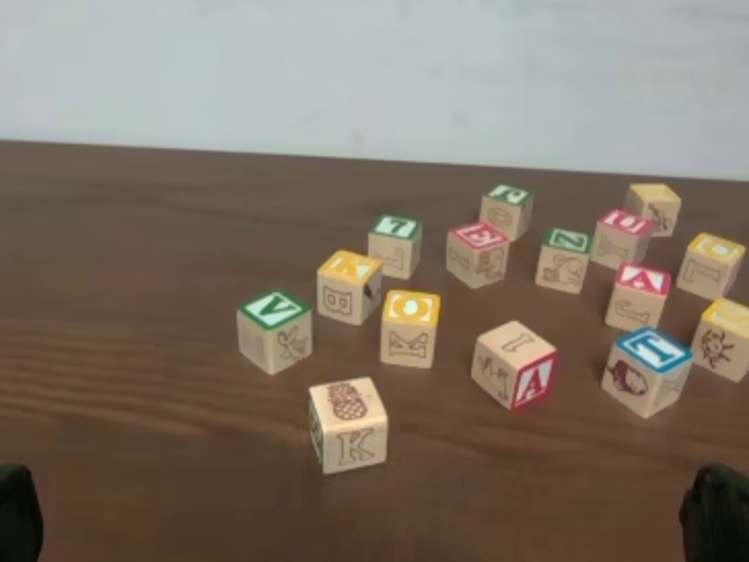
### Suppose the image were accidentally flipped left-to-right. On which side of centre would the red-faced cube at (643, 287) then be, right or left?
left

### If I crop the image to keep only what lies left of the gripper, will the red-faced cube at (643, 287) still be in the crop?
no

